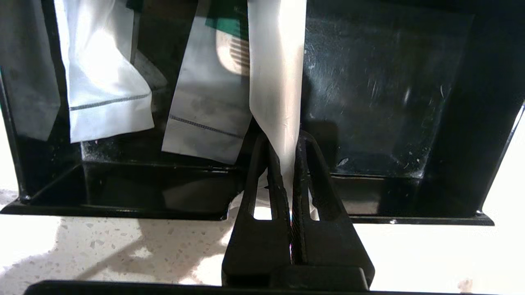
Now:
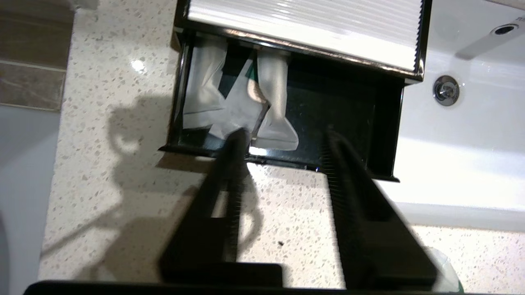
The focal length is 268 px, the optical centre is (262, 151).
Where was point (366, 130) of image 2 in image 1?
[436, 104]
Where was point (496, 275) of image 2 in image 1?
out of view
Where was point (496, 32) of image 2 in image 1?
out of view
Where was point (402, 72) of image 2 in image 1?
out of view
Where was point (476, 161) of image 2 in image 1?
out of view
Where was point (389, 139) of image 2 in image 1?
[485, 136]
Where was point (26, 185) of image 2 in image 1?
out of view
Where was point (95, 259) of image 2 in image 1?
out of view
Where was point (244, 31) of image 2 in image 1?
out of view
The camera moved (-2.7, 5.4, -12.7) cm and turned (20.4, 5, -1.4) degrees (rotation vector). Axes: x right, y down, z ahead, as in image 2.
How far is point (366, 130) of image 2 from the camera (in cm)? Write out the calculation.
Same point in image 1: (436, 104)
Lens distortion: small
Corrected for the turn = (436, 104) rotated by (-20.4, -5, 1.4) degrees = (405, 204)
Parallax in y = 204 - 130 = 74 px
Pixels from centre = 204 - 151 = 53 px
Depth = (focal length * move down - pixels from centre * move ahead) / parallax = (268 * 5.4 - 53 * (-12.7)) / 74 = (1447.2 - (-673.1)) / 74 = 2120.3 / 74 = 28.7 cm
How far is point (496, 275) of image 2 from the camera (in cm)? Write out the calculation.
Same point in image 1: out of view, so can't triangulate
Depth by eye ~ 33.2 cm
